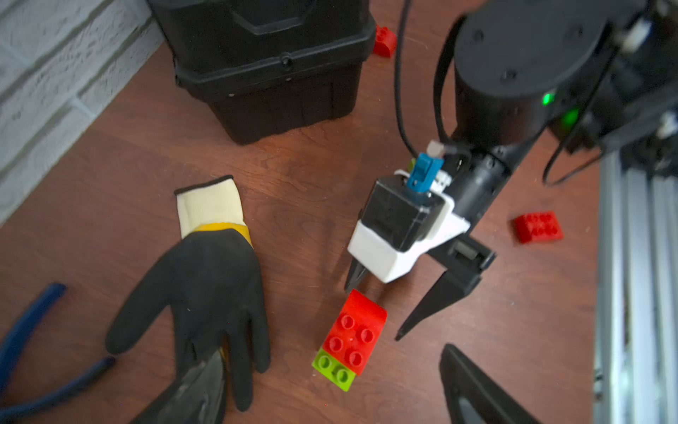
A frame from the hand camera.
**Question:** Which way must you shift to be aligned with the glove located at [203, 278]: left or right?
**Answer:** left

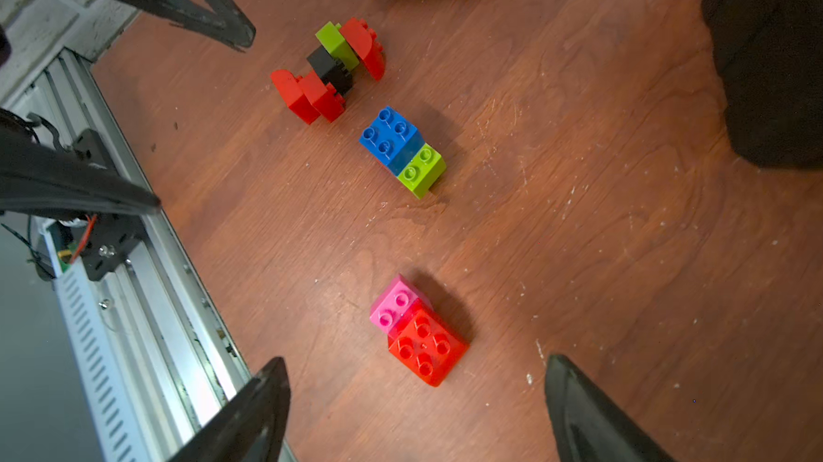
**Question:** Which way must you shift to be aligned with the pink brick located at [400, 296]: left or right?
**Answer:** left

